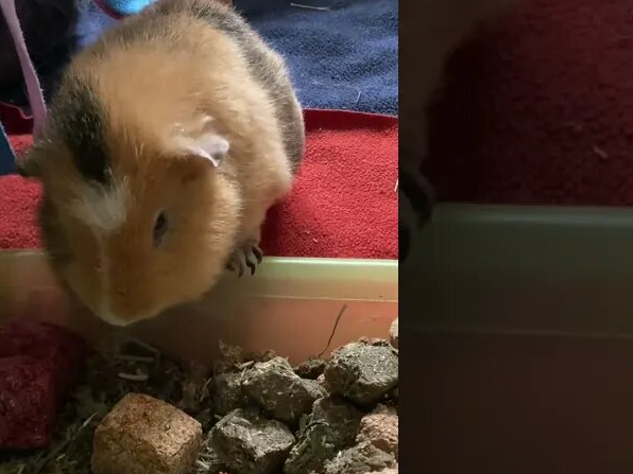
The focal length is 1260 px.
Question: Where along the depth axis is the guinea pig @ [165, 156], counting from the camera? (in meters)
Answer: 0.527 metres.

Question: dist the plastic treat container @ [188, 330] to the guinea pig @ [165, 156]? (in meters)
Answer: 0.094 metres.

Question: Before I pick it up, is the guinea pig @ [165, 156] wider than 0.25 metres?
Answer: No.

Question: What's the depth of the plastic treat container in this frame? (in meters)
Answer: 0.582 metres.

